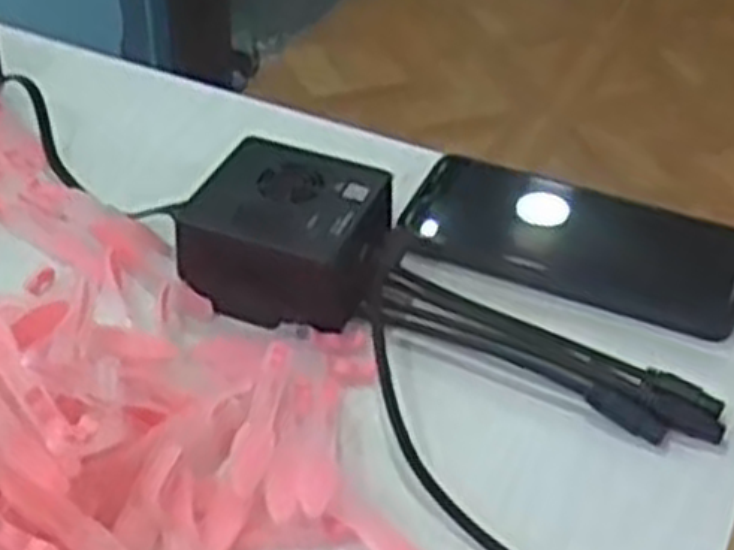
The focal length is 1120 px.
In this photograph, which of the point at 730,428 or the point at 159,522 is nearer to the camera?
the point at 159,522

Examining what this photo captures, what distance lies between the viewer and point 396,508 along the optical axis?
0.43 meters

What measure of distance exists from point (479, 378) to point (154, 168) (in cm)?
22.6

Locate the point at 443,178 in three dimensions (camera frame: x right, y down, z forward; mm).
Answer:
(39, -50, 576)

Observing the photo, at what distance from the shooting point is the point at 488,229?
55.1 centimetres

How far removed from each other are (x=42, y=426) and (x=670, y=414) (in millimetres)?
246

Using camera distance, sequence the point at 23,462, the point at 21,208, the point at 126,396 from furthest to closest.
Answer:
the point at 21,208, the point at 126,396, the point at 23,462

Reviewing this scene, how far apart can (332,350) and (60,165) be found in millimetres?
196

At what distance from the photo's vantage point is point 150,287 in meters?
0.51

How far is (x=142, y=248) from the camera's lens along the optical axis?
20.53 inches

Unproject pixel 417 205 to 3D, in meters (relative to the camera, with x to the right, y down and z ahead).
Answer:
(0.025, -0.035, 0.566)

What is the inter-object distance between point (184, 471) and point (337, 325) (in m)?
0.11

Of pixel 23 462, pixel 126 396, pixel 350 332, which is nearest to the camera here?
pixel 23 462

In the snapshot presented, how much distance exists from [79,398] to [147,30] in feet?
4.65

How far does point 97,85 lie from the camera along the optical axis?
649 millimetres

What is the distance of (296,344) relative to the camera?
1.555 ft

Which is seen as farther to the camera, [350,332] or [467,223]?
[467,223]

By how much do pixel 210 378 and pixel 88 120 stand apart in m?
0.23

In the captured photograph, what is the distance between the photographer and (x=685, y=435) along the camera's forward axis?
0.46 metres

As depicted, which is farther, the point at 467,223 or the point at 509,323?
the point at 467,223

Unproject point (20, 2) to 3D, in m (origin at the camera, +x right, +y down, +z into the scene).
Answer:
(-0.607, -0.478, 1.906)

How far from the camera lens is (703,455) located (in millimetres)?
454

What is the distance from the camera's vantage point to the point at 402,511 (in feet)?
1.40
